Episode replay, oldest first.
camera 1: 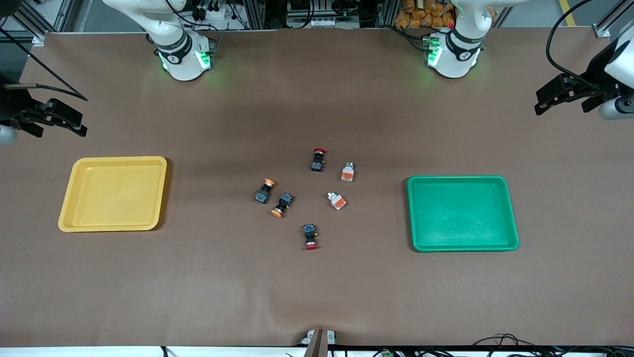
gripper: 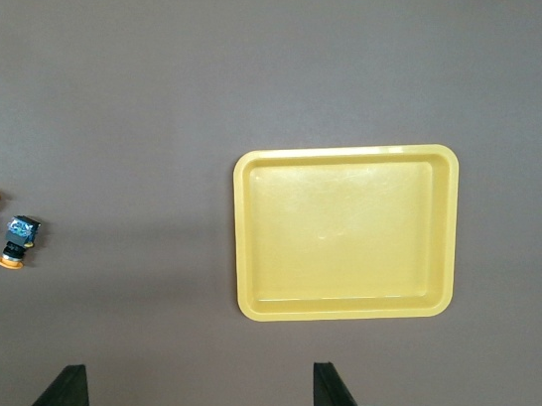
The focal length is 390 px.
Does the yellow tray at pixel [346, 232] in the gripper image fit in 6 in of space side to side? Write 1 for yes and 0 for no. 0
